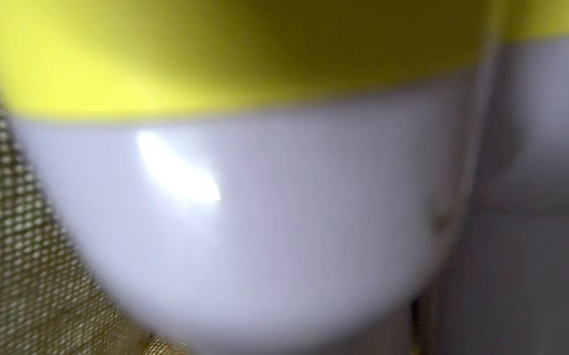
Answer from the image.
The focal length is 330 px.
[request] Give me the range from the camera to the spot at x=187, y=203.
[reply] 4.4 centimetres
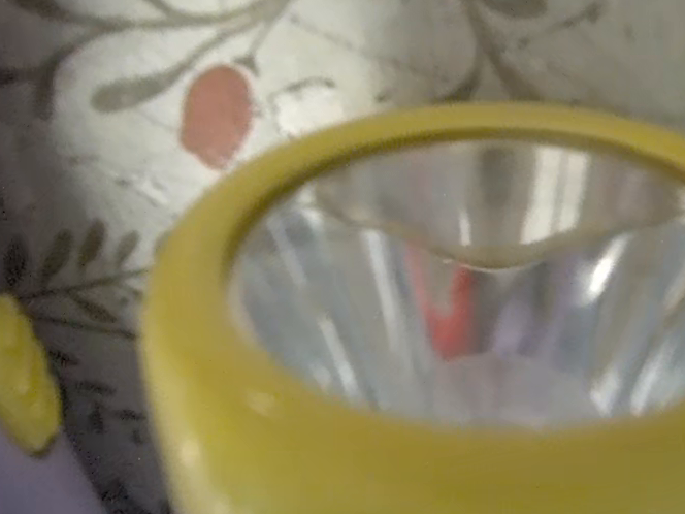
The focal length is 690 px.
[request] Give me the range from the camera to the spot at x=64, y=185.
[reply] 8.7 centimetres
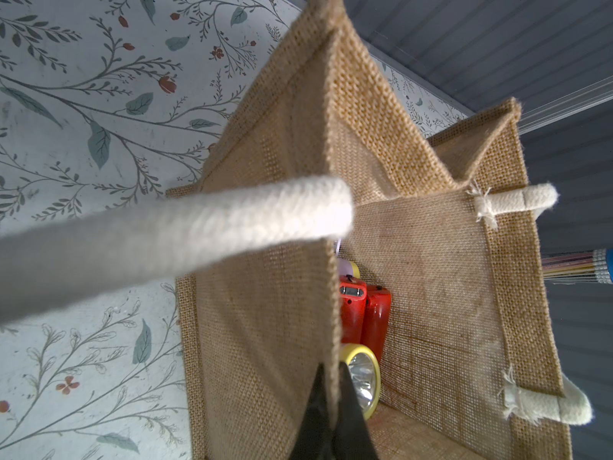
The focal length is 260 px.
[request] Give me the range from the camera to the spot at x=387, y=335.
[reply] 26.9 centimetres
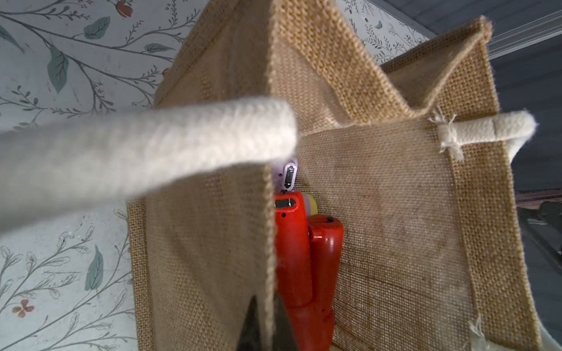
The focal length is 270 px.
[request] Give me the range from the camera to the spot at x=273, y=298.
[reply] 8.9 centimetres
